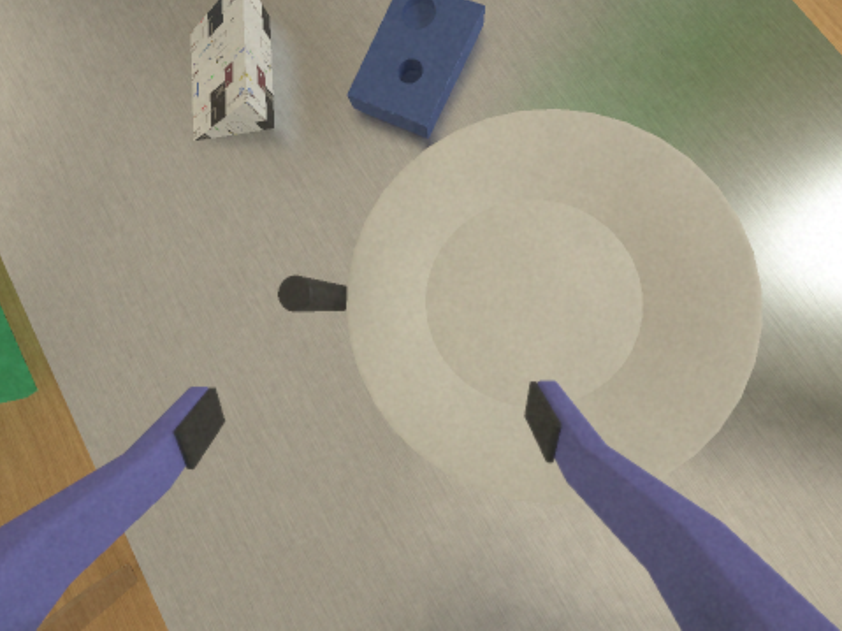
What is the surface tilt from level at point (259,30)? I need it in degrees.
Approx. 90°.

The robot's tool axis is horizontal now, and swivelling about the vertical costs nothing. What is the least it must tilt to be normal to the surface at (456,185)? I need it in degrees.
Approx. 69°.

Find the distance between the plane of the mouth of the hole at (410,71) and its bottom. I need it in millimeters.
Approx. 10 mm.

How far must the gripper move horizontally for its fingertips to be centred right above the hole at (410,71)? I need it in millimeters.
Approx. 187 mm.

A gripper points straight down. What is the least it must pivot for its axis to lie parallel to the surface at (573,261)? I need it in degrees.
Approx. 90°.

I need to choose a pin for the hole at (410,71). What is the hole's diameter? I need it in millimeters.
Approx. 17 mm.

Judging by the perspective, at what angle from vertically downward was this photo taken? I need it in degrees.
Approx. 6°.

